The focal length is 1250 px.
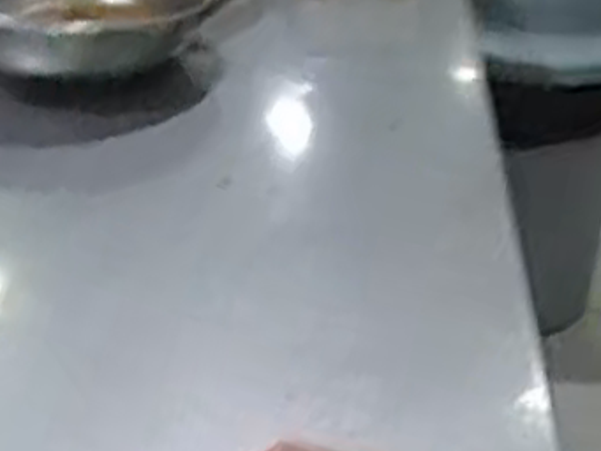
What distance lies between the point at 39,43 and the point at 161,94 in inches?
5.20

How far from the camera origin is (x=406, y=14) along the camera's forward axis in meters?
1.420

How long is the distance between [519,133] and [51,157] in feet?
3.929

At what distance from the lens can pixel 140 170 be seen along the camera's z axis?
113.6 cm

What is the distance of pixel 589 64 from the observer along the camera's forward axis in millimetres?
2079

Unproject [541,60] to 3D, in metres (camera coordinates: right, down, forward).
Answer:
(0.385, -0.263, 1.984)

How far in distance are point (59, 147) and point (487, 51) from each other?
0.964 meters

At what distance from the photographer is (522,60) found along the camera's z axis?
6.429 ft

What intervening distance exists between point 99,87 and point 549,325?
1556 millimetres

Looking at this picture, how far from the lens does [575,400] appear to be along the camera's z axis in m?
2.344

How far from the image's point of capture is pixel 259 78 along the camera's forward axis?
4.417ft

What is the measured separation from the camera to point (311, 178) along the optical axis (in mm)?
1226

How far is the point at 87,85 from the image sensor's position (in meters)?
1.206

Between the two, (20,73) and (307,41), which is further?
(307,41)

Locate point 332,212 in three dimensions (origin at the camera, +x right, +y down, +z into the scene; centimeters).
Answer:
(3.1, -1.3, 122.4)

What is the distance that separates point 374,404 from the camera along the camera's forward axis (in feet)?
4.639

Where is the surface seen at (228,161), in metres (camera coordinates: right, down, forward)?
(-0.066, -0.059, 1.149)

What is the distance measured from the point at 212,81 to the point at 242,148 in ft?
0.606

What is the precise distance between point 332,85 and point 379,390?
351 mm

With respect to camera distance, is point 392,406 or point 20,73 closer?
point 20,73
